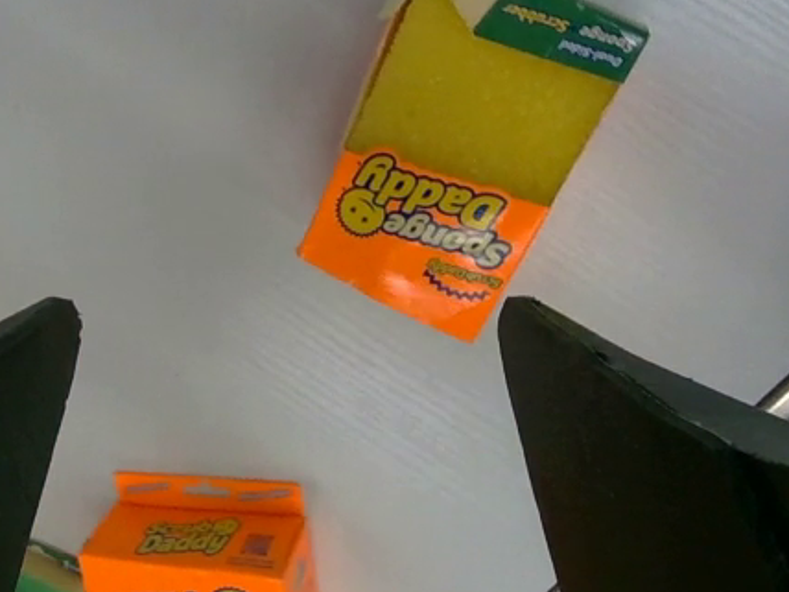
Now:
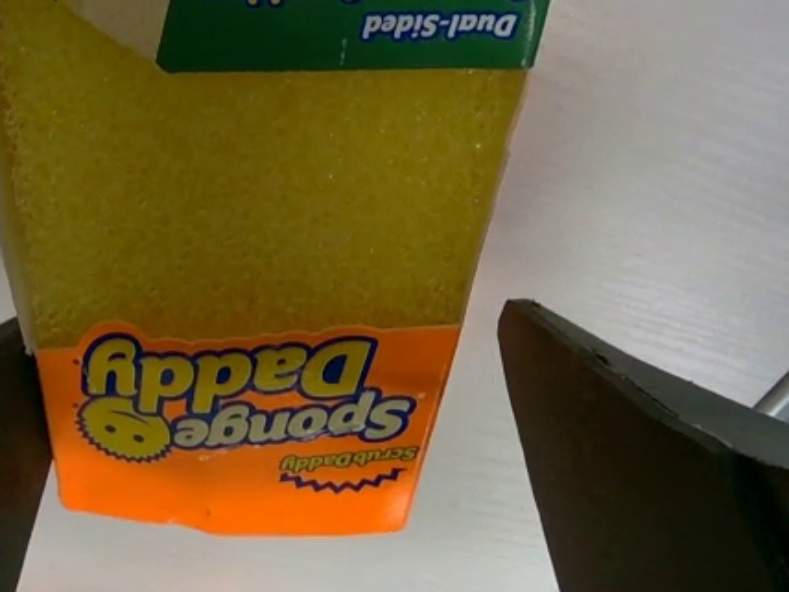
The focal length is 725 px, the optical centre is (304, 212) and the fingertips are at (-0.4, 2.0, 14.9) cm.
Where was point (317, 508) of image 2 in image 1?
[433, 302]
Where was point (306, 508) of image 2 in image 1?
[427, 300]
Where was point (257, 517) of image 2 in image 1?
[398, 295]
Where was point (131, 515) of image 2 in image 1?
[331, 270]
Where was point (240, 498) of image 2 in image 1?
[396, 278]
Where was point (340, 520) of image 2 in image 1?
[440, 318]
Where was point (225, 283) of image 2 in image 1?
[450, 145]
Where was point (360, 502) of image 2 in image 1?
[457, 308]
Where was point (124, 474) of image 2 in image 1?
[343, 241]
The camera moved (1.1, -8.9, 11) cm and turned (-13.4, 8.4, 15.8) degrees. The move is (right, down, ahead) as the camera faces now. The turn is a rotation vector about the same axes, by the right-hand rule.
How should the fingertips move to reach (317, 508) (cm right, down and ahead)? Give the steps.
Match in image 1: (433, 302)
Lens distortion: small
Corrected for the turn = (433, 302) rotated by (13.4, -8.4, -15.8) degrees = (323, 110)
Shift in y = 110 - 508 = -398 px
Pixels from centre = 110 - 212 = -102 px
Depth = (focal length * move down - pixels from centre * move ahead) / shift = (725 * (-8.9) - (-102) * 11) / (-398) = (-6452.5 - (-1122)) / (-398) = -5330.5 / (-398) = 13.4 cm
Right of the camera = (x - centre x) * depth / focal length = (317 - 304) * 13.4 / 725 = 0.2 cm
Down from the camera = (y - centre y) * depth / focal length = (508 - 212) * 13.4 / 725 = 5.5 cm
Offset = (right, down, depth) - fingertips = (0.2, 5.5, 13.4) - (-0.4, 2.0, 14.9) = (0.6, 3.5, -1.5) cm
Between the fingers? maybe
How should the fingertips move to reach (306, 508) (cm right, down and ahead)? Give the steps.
Match in image 1: (427, 300)
Lens distortion: small
Corrected for the turn = (427, 300) rotated by (13.4, -8.4, -15.8) degrees = (316, 110)
Shift in y = 110 - 508 = -398 px
Pixels from centre = 110 - 212 = -102 px
Depth = (focal length * move down - pixels from centre * move ahead) / shift = (725 * (-8.9) - (-102) * 11) / (-398) = (-6452.5 - (-1122)) / (-398) = -5330.5 / (-398) = 13.4 cm
Right of the camera = (x - centre x) * depth / focal length = (306 - 304) * 13.4 / 725 = 0.0 cm
Down from the camera = (y - centre y) * depth / focal length = (508 - 212) * 13.4 / 725 = 5.5 cm
Offset = (right, down, depth) - fingertips = (0.0, 5.5, 13.4) - (-0.4, 2.0, 14.9) = (0.4, 3.5, -1.5) cm
Between the fingers? maybe
